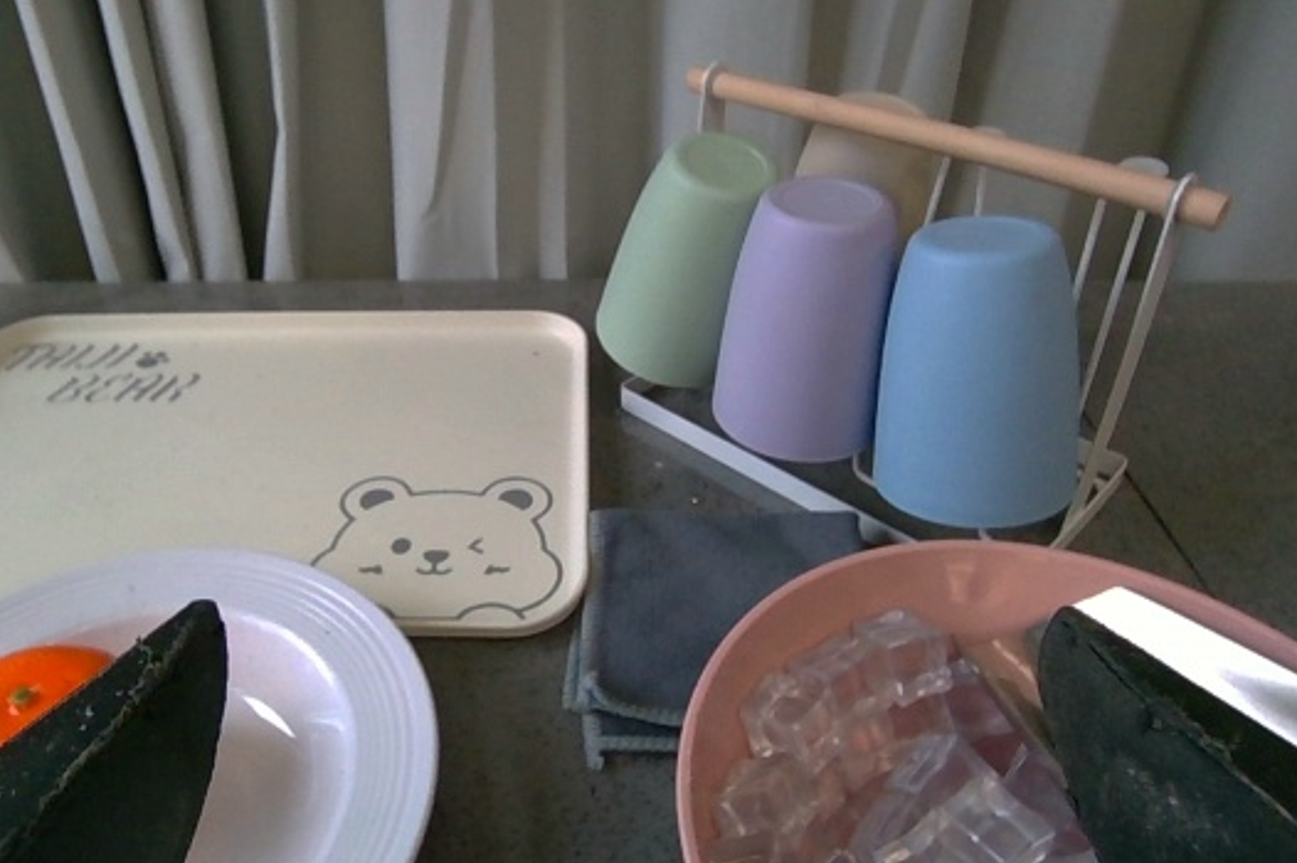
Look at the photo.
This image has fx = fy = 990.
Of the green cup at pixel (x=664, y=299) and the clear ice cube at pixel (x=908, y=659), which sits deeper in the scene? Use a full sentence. When the green cup at pixel (x=664, y=299) and the clear ice cube at pixel (x=908, y=659) are compared by camera distance, the farther is the green cup.
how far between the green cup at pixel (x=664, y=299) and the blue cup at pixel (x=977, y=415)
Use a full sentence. A straight line from the green cup at pixel (x=664, y=299) to the blue cup at pixel (x=977, y=415) would be 15.1 centimeters long.
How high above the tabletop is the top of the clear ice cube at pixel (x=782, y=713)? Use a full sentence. Measured up from the tabletop, the highest point of the clear ice cube at pixel (x=782, y=713) is at 7.3 centimeters.
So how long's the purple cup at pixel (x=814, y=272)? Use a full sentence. A ruler laid along the purple cup at pixel (x=814, y=272) would read about 11.7 centimeters.
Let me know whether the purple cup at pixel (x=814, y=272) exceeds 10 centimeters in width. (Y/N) N
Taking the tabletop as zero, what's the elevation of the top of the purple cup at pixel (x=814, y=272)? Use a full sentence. The top of the purple cup at pixel (x=814, y=272) is 15.8 centimeters above the tabletop.
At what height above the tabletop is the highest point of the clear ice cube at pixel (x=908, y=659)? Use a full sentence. Measured up from the tabletop, the highest point of the clear ice cube at pixel (x=908, y=659) is at 7.7 centimeters.
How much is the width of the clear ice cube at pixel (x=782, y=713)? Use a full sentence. In reality, the clear ice cube at pixel (x=782, y=713) is 2.6 centimeters wide.
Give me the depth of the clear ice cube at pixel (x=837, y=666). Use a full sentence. In camera coordinates, the clear ice cube at pixel (x=837, y=666) has a depth of 29.8 centimeters.
